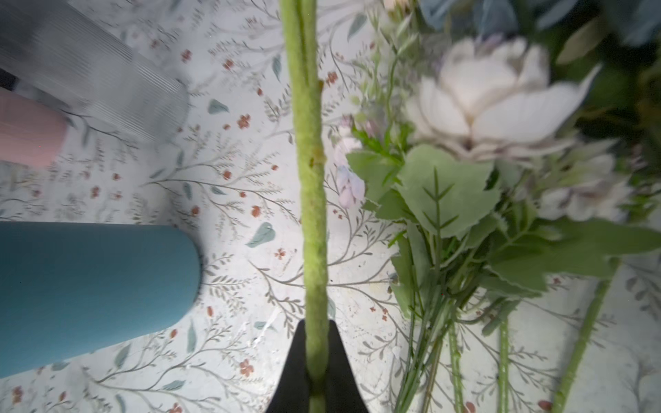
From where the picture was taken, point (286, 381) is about 6.4 centimeters away.
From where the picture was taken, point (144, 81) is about 24.4 centimeters away.
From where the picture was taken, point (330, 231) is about 21.5 centimeters away.
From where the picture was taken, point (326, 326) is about 6.4 centimeters away.
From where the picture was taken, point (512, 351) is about 16.3 centimeters away.
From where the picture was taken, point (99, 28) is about 21.5 centimeters away.
